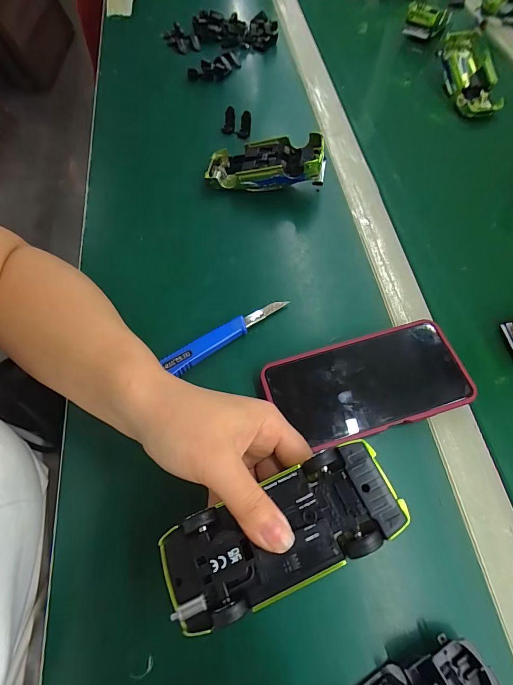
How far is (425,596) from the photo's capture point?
22.0 cm

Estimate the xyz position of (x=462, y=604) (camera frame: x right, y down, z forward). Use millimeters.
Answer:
(137, 174, 218)

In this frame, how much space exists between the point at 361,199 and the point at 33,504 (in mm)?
419

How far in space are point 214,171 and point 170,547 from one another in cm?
39.2

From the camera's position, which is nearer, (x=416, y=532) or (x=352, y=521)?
(x=352, y=521)

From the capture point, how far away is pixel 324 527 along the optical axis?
0.172 m

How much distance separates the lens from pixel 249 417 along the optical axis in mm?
195

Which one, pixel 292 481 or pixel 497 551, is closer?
pixel 292 481

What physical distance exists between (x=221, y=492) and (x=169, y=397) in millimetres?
61

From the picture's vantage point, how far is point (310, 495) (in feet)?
0.587

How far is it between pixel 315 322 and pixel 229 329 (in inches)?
3.19

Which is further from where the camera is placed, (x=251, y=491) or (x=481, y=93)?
(x=481, y=93)

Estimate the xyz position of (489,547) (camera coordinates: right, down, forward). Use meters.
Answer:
(0.166, 0.146, 0.235)

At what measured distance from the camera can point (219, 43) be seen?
1.784 ft

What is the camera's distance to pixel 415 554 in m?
0.231

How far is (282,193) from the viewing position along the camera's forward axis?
39.6cm

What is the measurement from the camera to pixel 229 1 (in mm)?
674

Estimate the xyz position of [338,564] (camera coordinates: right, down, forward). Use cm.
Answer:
(4.1, 11.1, 16.4)

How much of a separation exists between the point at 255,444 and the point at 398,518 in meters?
0.085

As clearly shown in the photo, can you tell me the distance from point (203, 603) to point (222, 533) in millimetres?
34

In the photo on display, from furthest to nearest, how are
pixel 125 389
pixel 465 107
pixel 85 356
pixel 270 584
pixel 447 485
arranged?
pixel 465 107
pixel 447 485
pixel 85 356
pixel 125 389
pixel 270 584

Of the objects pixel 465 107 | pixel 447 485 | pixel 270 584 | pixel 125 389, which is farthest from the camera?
pixel 465 107

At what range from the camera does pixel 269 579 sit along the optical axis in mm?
167
